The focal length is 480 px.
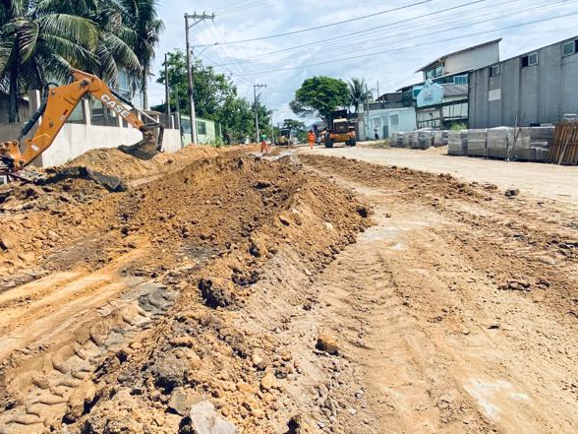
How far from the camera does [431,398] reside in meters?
3.31

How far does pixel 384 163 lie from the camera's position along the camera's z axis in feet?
67.0

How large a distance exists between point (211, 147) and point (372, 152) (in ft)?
40.4

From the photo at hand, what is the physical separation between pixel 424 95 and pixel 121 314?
46839 millimetres

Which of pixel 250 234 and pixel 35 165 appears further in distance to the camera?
pixel 35 165

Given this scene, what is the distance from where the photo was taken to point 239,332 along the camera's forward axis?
3812 mm

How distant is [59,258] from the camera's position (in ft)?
21.9

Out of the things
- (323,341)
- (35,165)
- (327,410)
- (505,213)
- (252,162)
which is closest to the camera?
(327,410)

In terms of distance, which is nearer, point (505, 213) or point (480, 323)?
point (480, 323)

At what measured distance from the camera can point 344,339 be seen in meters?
4.17

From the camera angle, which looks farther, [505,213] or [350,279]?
[505,213]

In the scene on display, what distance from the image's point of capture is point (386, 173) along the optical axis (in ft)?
51.0

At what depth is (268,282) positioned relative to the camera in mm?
5080

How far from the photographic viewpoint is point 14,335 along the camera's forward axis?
420cm

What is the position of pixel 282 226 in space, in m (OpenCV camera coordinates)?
(-0.11, 0.12, 6.79)

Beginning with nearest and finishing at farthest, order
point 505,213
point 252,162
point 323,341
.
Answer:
point 323,341 < point 505,213 < point 252,162

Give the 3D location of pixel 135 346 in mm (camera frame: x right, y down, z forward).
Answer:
(-1152, 950, 3594)

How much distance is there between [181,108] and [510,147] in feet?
144

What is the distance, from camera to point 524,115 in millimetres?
26937

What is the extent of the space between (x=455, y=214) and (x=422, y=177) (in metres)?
4.99

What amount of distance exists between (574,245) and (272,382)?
489 cm

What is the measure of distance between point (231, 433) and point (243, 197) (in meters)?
7.04

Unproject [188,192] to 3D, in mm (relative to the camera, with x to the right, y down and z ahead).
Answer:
(-2170, -546, 10039)
